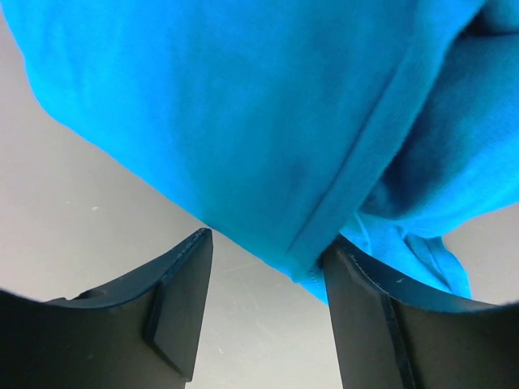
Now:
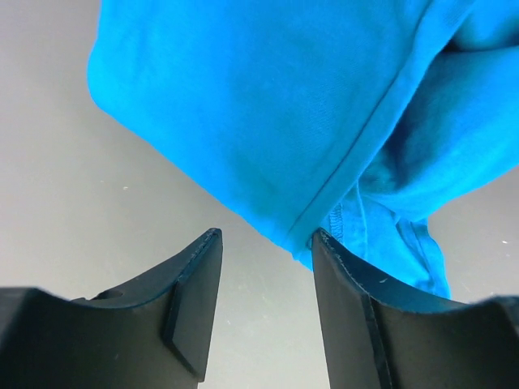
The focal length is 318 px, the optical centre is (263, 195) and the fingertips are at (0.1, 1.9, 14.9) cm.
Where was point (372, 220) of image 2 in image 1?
[376, 235]
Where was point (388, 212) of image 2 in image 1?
[395, 228]
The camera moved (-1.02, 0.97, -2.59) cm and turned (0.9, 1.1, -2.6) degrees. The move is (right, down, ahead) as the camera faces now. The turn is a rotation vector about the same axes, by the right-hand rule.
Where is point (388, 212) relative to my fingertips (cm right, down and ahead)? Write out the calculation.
Match in image 1: (395, 228)
Lens distortion: small
With the camera's turn undone = (395, 228) rotated by (-0.9, -1.1, 2.6) degrees = (386, 239)
Disparity in y = 239 - 212 = 27 px
Pixels from centre = 239 - 195 = 44 px
Depth = (focal length · move down - pixels from centre · move ahead) / disparity = (318 · 0.97 - 44 · (-2.59)) / 27 = (308.46 - (-113.96)) / 27 = 422.42 / 27 = 15.6 cm
Right of the camera = (x - centre x) · depth / focal length = (388 - 263) · 15.6 / 318 = 6.1 cm
Down from the camera = (y - centre y) · depth / focal length = (212 - 195) · 15.6 / 318 = 0.8 cm
From the fingertips = (right, down, depth) - fingertips = (6.1, 0.8, 15.6) - (0.1, 1.9, 14.9) = (6.0, -1.1, 0.7) cm
Is that point where the fingertips would close? no
